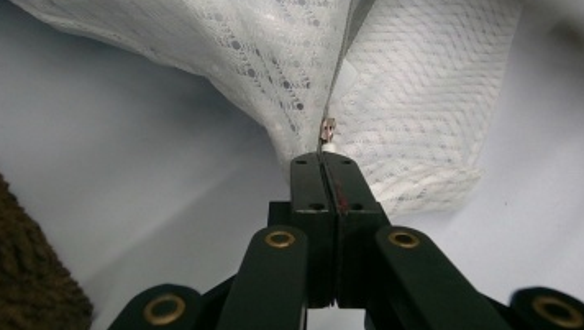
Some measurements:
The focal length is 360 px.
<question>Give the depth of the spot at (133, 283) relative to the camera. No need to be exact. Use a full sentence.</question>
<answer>Relative to the camera, the spot at (133, 283) sits at a depth of 13 cm.</answer>
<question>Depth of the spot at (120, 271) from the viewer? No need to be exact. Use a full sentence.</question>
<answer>From the lens, the spot at (120, 271) is about 13 cm away.</answer>
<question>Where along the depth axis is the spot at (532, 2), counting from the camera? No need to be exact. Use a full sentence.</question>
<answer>Looking through the camera, the spot at (532, 2) is about 23 cm away.</answer>
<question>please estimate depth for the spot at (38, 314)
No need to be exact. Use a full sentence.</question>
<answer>The distance between the lens and the spot at (38, 314) is 9 cm.</answer>
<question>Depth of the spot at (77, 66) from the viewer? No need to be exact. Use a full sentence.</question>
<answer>The estimated depth of the spot at (77, 66) from the camera is 14 cm.</answer>
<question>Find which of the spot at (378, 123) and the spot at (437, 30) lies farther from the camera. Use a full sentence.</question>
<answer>Between the spot at (378, 123) and the spot at (437, 30), the one lying at greater depth is the spot at (437, 30).</answer>
